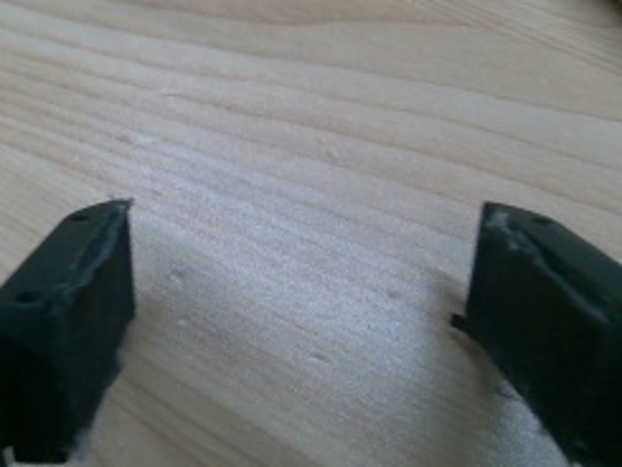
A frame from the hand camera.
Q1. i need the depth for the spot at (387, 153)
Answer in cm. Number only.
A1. 12.6

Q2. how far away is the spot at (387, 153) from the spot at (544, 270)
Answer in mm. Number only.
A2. 56

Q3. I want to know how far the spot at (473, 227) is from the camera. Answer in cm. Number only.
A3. 11.9

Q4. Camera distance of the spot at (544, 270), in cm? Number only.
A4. 7.6

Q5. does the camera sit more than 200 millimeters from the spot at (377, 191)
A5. No.

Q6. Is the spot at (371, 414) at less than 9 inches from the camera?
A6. Yes.

